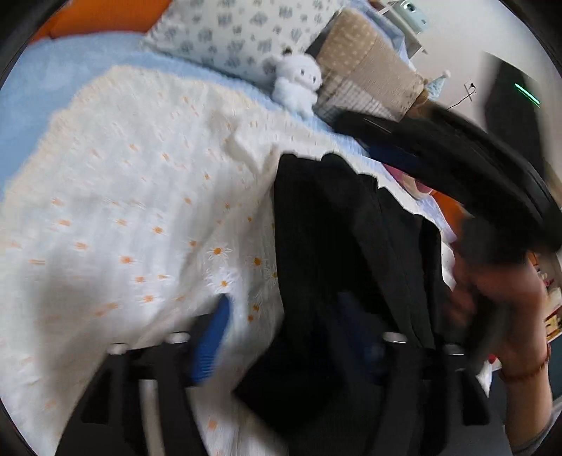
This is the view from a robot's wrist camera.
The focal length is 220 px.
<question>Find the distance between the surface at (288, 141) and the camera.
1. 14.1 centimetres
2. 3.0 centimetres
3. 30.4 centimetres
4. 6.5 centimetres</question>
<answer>3.</answer>
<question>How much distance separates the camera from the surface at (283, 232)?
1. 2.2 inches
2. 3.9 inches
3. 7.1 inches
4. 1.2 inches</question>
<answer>3.</answer>
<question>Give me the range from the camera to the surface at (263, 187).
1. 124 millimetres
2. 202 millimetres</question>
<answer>2.</answer>
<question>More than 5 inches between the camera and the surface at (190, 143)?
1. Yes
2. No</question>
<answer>1.</answer>
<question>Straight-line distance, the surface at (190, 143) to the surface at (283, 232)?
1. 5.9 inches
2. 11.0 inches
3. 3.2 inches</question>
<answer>1.</answer>
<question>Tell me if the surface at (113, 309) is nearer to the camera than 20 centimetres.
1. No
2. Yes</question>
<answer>2.</answer>
